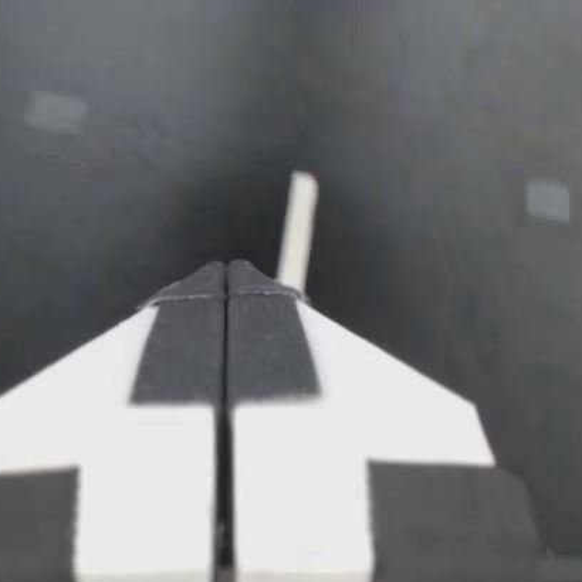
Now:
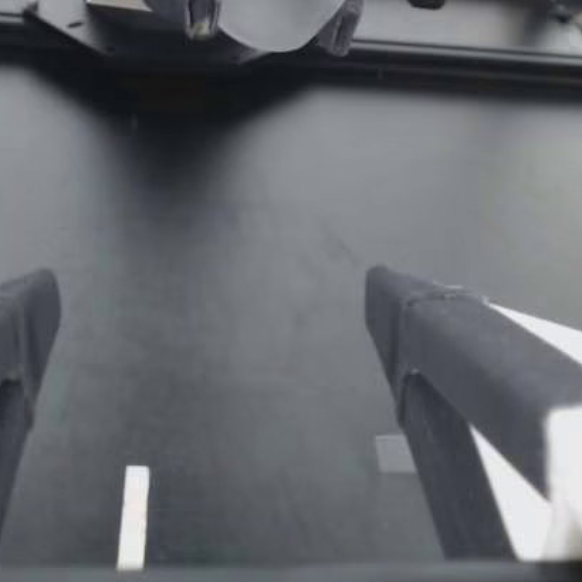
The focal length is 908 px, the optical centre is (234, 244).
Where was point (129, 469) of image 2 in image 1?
[294, 172]
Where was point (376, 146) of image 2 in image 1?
out of view
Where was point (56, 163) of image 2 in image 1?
out of view
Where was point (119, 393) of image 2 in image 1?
[291, 106]
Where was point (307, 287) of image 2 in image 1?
[480, 26]
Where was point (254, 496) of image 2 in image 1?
[408, 217]
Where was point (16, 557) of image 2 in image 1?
[194, 238]
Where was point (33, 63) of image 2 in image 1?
out of view
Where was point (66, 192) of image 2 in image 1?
out of view
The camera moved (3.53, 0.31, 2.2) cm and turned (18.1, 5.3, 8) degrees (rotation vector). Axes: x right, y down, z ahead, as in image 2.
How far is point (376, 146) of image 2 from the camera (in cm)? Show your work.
In image 1: out of view, so can't triangulate
Estimated depth ~ 53.3 cm
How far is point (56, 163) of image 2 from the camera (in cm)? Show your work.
In image 1: out of view, so can't triangulate
Estimated depth ~ 49.5 cm
